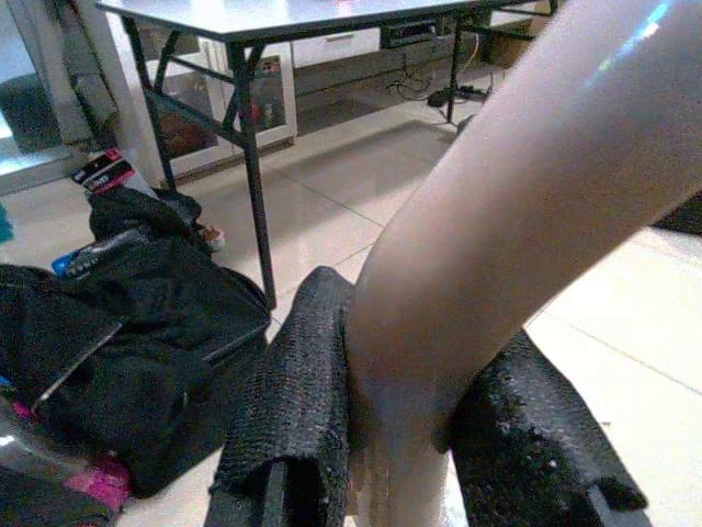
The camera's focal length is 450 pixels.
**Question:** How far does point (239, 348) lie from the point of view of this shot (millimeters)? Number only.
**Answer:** 813

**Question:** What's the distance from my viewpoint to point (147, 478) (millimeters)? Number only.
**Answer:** 775

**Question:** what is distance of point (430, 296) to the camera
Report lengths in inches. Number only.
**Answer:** 2.2

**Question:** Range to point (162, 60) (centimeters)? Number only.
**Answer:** 117.9

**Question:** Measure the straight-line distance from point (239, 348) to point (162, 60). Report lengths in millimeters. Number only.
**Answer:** 835

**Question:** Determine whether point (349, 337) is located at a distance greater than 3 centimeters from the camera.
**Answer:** yes

